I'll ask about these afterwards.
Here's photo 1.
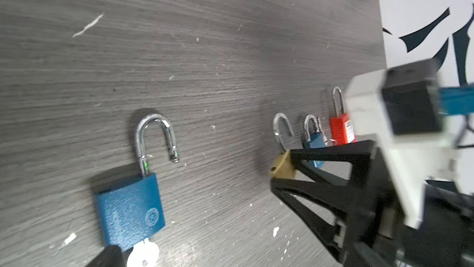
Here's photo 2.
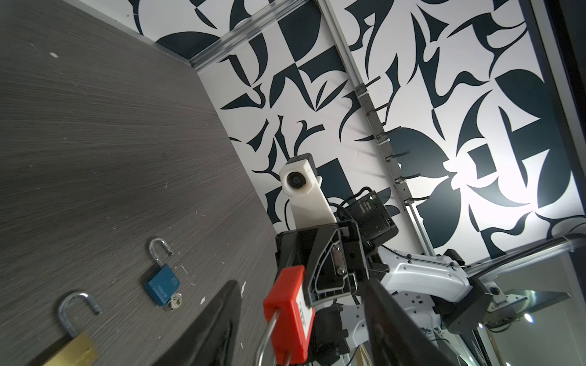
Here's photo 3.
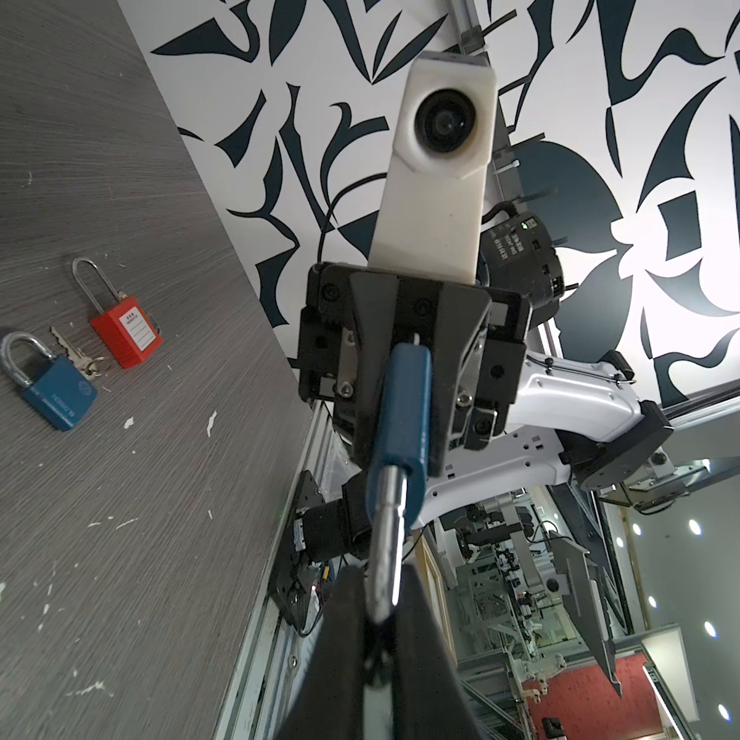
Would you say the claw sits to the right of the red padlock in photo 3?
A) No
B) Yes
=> B
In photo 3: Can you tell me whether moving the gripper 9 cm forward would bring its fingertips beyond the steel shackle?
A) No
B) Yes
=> A
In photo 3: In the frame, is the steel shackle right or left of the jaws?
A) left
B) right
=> A
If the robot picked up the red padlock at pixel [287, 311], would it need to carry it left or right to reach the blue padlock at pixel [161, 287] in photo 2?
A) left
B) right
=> A
